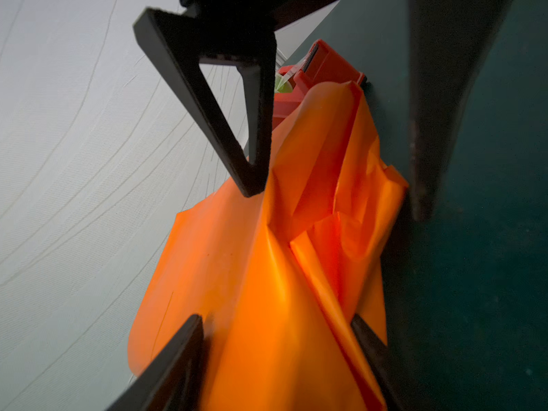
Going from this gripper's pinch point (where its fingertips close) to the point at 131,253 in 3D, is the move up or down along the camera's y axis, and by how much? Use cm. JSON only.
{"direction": "down", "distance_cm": 4.0}

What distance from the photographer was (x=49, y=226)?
39.7 cm

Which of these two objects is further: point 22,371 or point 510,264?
point 22,371

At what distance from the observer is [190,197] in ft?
1.689

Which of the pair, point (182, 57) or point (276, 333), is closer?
point (276, 333)

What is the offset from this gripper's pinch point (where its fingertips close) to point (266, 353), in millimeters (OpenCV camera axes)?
(-2, -10, -32)

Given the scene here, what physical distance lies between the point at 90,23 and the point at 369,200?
0.633 metres

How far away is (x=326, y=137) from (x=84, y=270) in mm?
497

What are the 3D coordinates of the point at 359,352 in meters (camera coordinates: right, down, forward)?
(0.025, 0.041, 0.068)

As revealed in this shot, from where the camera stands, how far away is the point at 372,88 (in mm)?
225

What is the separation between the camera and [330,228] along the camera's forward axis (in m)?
0.088

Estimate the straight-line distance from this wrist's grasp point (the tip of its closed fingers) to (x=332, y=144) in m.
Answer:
0.079

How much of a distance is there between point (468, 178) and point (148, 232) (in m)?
0.503

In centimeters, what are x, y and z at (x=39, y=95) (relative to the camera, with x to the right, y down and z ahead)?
(-41.9, -18.4, 40.5)

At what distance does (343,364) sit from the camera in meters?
0.066

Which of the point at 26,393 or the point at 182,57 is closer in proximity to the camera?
the point at 182,57

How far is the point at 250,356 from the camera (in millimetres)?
66

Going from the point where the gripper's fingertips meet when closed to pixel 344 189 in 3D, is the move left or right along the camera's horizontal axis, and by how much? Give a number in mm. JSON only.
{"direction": "right", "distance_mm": 29}

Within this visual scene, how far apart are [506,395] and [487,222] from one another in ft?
0.197

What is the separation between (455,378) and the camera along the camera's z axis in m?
0.087

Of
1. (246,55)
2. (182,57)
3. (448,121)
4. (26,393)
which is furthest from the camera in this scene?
(26,393)

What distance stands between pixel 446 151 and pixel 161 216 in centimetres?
50.6

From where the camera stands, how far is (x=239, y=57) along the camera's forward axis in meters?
0.105

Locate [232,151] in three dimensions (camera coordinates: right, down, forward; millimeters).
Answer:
(-19, -23, 104)

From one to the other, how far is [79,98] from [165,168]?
18.9cm

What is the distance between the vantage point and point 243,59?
0.107m

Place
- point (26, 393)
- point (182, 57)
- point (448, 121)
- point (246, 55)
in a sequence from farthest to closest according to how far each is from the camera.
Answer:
point (26, 393)
point (246, 55)
point (182, 57)
point (448, 121)
